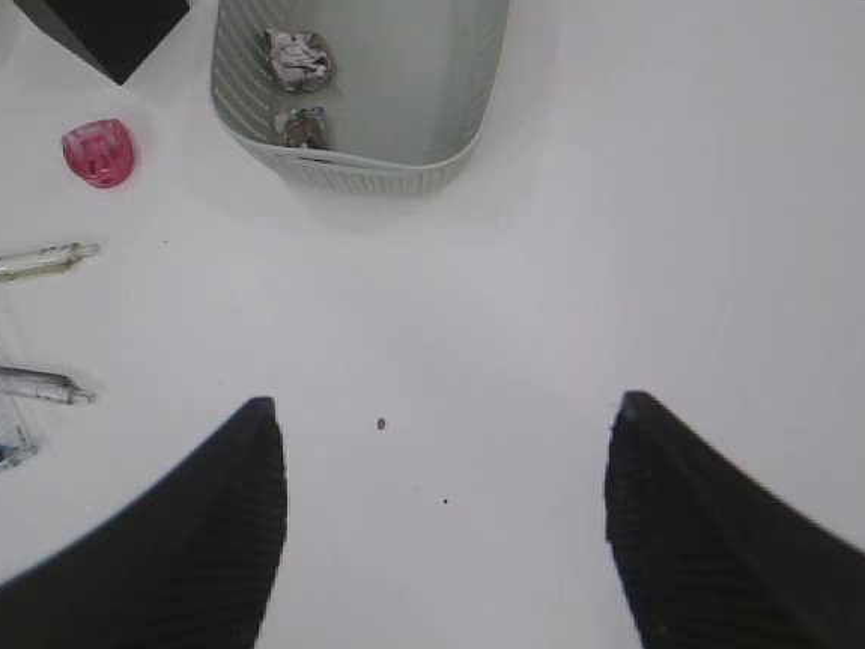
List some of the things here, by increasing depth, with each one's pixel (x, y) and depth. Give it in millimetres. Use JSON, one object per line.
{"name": "crumpled wrapper", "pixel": [301, 128], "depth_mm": 456}
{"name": "crumpled wrapper", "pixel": [301, 62], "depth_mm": 458}
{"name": "red plastic object", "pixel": [101, 152], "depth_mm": 458}

